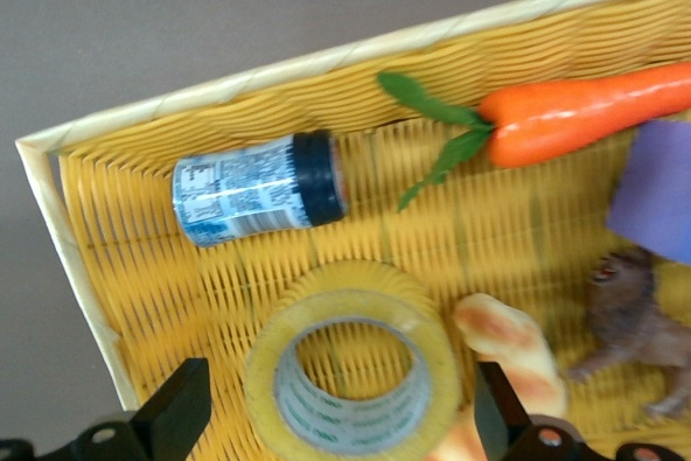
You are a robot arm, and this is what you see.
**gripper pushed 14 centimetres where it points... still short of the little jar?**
No.

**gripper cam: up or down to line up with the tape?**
Down.

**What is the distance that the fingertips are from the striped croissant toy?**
Around 12.2 centimetres.

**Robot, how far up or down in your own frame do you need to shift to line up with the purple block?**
6.0 centimetres up.

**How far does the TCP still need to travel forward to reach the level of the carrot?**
Around 6.6 centimetres.

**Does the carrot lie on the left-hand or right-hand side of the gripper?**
Right.

